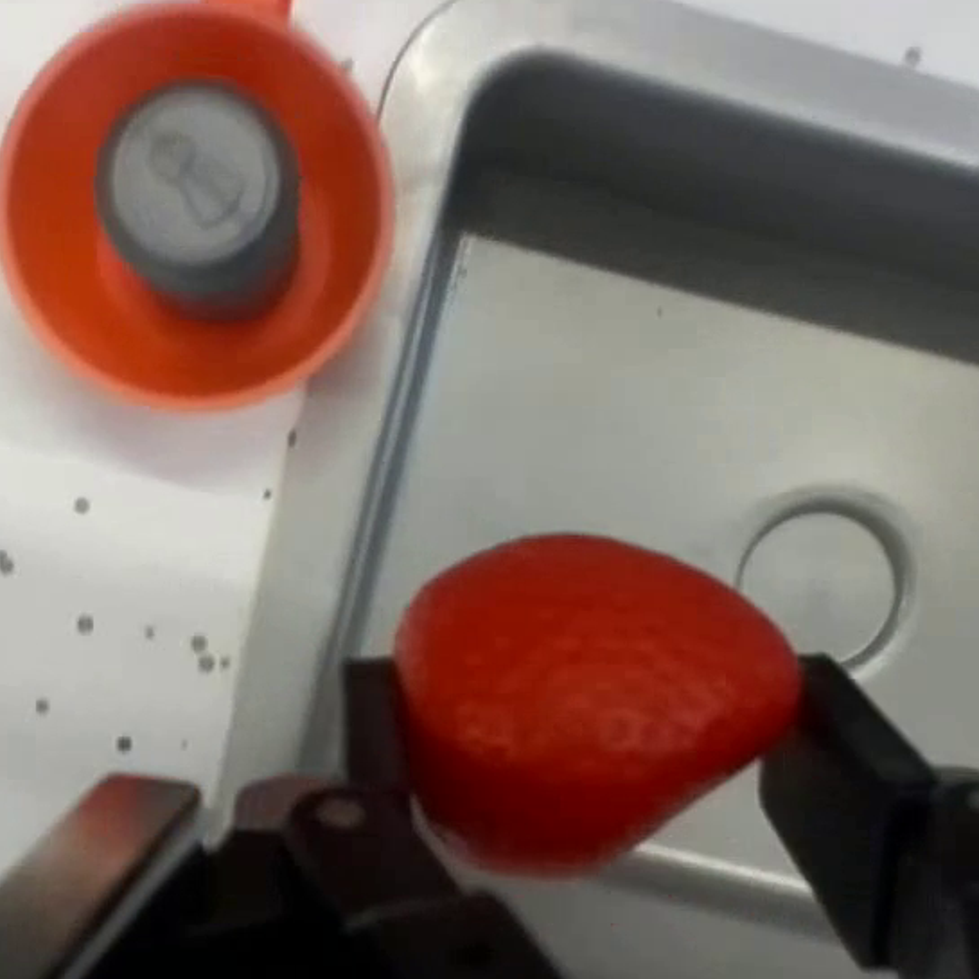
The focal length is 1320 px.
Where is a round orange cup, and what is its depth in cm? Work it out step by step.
Pixel: (160, 356)
Edges: (105, 19), (281, 393)
Size in pixels = sqrt((281 - 105)**2 + (393 - 19)**2) = 413 px
Real size ~ 6.1 cm
Distance from the camera = focal length * real size / size in pixels = 1320 * 6.1 / 413 = 19.5 cm
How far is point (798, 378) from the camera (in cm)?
29.8
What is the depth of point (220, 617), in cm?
25.2
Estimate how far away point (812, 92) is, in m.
0.24
